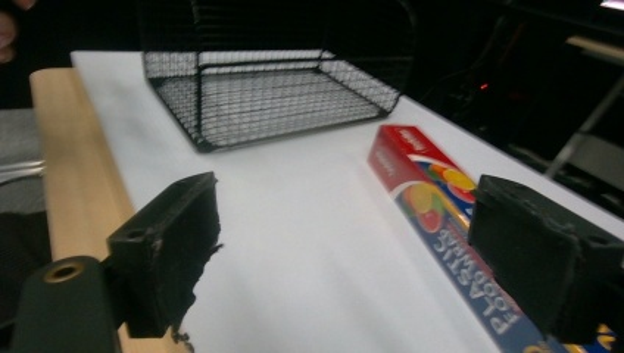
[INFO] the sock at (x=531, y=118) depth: not in view
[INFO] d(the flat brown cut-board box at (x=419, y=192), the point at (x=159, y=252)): no flat brown cut-board box in this image
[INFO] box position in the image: (x=434, y=191)
